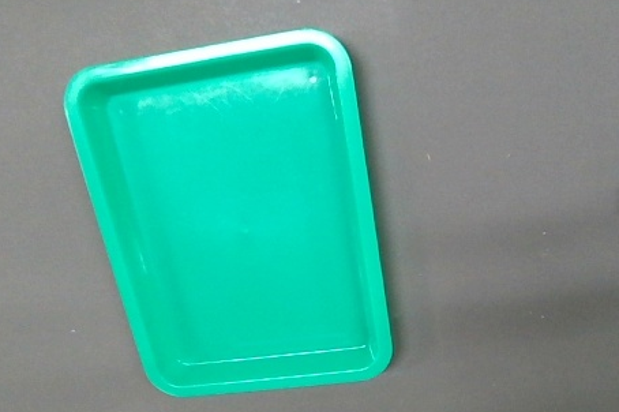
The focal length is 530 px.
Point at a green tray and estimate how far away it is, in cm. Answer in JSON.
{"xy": [222, 160], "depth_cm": 50.5}
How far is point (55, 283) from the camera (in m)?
0.564
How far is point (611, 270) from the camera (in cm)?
51.1
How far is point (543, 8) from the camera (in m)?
0.443
